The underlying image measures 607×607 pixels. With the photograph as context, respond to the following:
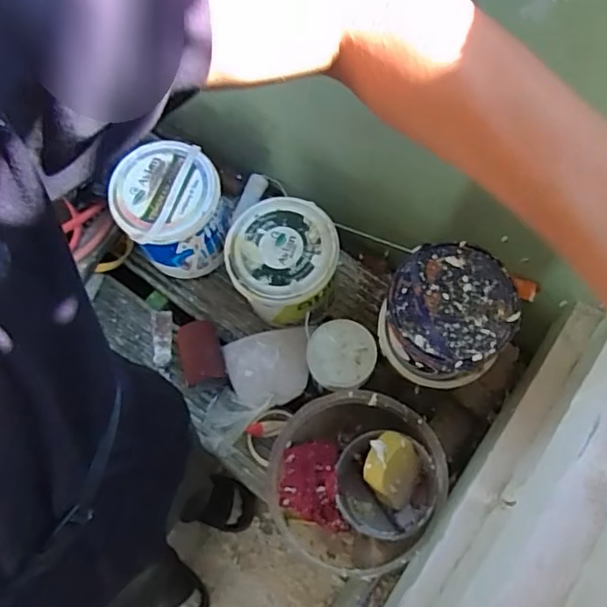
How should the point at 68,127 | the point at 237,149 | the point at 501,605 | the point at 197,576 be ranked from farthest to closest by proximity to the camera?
the point at 197,576
the point at 237,149
the point at 501,605
the point at 68,127

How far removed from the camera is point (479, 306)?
2.174 feet

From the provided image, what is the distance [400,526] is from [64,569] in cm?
52.2

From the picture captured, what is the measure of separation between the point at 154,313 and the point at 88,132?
2.664 ft

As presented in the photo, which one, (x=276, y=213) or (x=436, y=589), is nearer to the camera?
(x=436, y=589)

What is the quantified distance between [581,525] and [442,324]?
27.7cm

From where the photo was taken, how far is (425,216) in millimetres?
842

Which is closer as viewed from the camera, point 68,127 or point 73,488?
point 68,127

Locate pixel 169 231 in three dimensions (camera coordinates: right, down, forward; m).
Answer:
(-0.208, -0.113, 0.895)

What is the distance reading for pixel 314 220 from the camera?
2.915ft

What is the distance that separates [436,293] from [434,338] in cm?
5.3

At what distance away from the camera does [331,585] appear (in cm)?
134.6

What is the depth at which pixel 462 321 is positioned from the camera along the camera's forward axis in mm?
664

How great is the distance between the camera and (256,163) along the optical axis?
1049 mm

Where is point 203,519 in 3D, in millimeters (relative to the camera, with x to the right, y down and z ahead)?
(-239, 519, 1396)

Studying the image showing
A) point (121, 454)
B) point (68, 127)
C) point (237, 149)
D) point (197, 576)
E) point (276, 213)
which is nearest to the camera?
point (68, 127)

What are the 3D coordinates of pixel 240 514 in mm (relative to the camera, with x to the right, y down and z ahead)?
(-148, 499, 1373)

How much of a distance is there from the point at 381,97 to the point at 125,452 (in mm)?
386

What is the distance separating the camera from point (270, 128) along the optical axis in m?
0.926

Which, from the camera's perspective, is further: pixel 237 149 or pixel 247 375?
pixel 237 149

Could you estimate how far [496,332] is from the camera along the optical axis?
65.4 cm

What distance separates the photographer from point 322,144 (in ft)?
2.832

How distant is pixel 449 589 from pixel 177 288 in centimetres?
67.5
